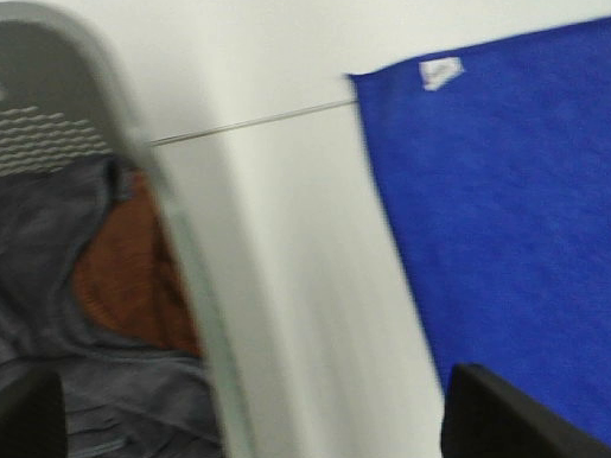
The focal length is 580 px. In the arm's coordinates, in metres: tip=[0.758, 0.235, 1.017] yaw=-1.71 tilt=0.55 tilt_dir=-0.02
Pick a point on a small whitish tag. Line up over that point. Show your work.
Small whitish tag: at (440, 70)
Spot straight below the gripper: (273, 376)
Gap right in the image ~ 0.125 m
Gap up in the image ~ 0.227 m
Image right, in the arm's axes = (cos(yaw), sin(yaw)) = (cos(-1.71), sin(-1.71)) = (-0.139, -0.990)
Image up, in the arm's axes = (-sin(yaw), cos(yaw)) = (0.990, -0.139)
Move = gap right * image right + gap up * image up = 0.125 * (-0.139, -0.990) + 0.227 * (0.990, -0.139) = (0.207, -0.155) m
Target = tip + move = (0.758, 0.235) + (0.207, -0.155) = (0.965, 0.080) m
Distance to move = sqrt(0.207**2 + (-0.155)**2) = 0.259 m
Lined up before the move (within 0.02 m)? 0.259 >= 0.02, so no
